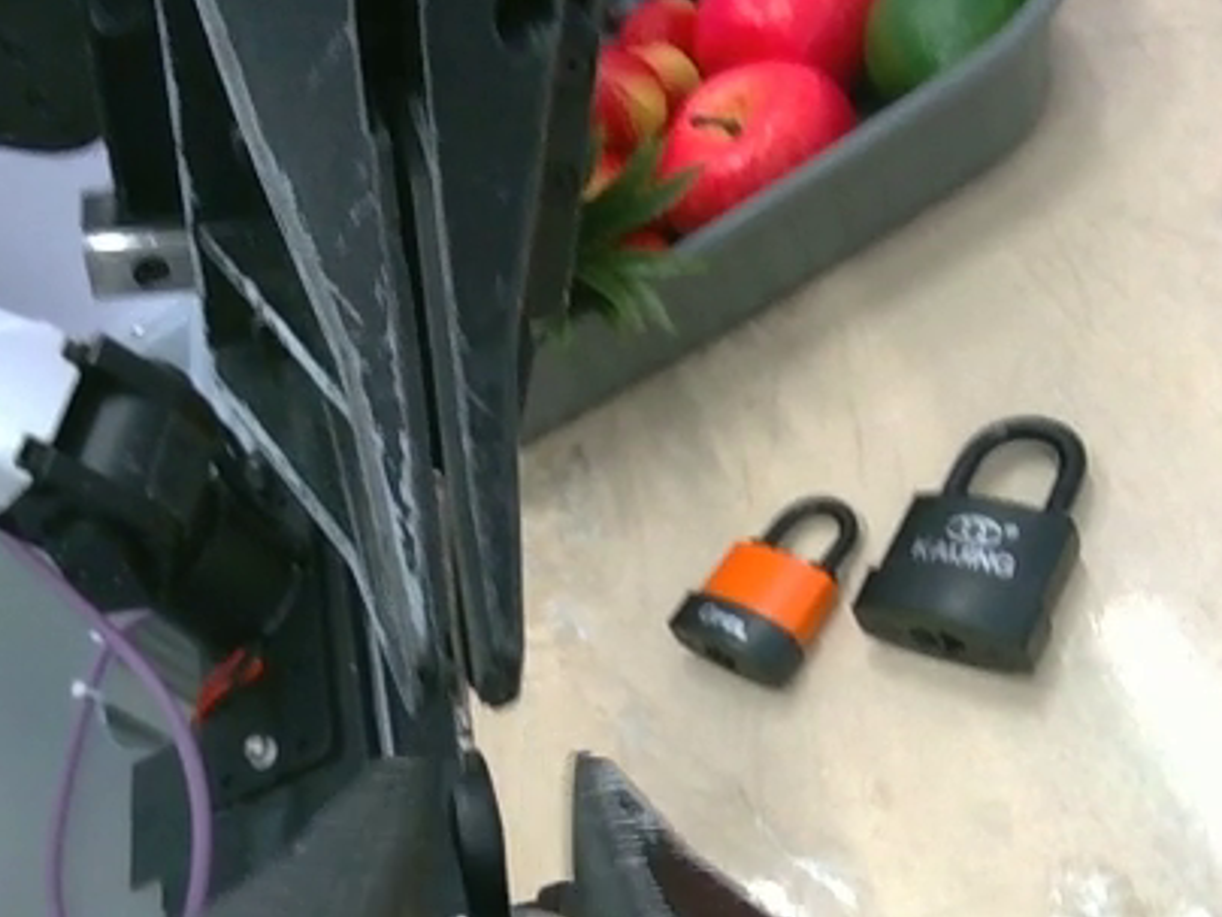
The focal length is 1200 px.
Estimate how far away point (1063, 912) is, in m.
0.33
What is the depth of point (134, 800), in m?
0.55
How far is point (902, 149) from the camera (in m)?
0.43
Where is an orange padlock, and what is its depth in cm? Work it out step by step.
Pixel: (766, 600)
Edge pixels: (728, 552), (830, 613)
Apparent span = sqrt((830 - 728)^2 + (613 - 552)^2) = 119 px
Actual span: about 4.1 cm
Distance from the camera = focal length * actual span / apparent span = 1200 * 4.1 / 119 = 41.3 cm
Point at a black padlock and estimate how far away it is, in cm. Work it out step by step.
Pixel: (969, 582)
Edge pixels: (911, 509), (1073, 567)
Apparent span = sqrt((1073 - 911)^2 + (567 - 509)^2) = 172 px
Actual span: about 5.2 cm
Distance from the camera = focal length * actual span / apparent span = 1200 * 5.2 / 172 = 36.3 cm
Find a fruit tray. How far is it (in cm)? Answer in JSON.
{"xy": [954, 128], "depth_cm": 43.2}
